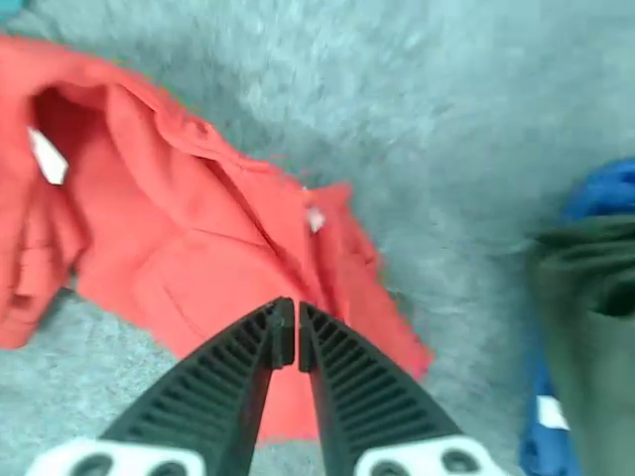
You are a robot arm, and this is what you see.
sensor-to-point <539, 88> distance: 205 millimeters
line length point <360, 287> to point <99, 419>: 146 millimeters
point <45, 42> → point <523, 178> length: 217 millimeters
